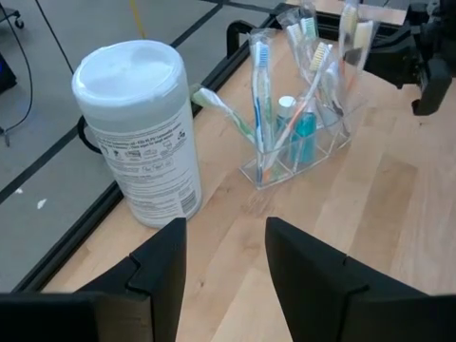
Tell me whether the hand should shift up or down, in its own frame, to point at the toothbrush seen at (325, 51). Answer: It's up.
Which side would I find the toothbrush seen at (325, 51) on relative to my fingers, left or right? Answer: From what I can see, right.
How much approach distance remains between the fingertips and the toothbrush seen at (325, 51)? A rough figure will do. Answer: The toothbrush seen at (325, 51): 29 centimetres.
